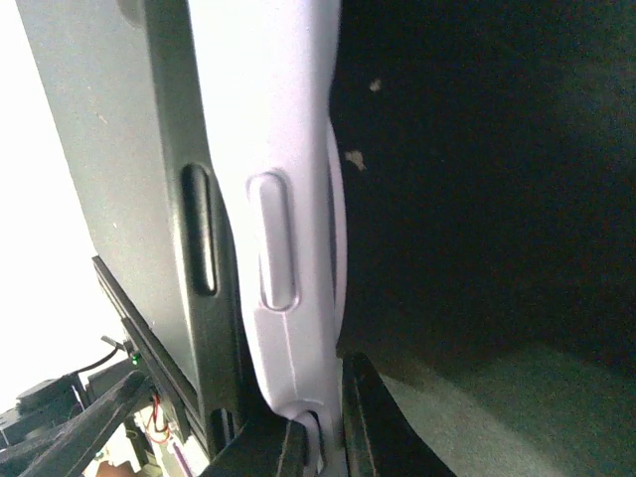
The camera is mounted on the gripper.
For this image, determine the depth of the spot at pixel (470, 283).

7.9cm

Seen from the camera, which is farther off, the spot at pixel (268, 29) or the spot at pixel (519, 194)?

the spot at pixel (519, 194)

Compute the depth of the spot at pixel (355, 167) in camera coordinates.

9.5cm

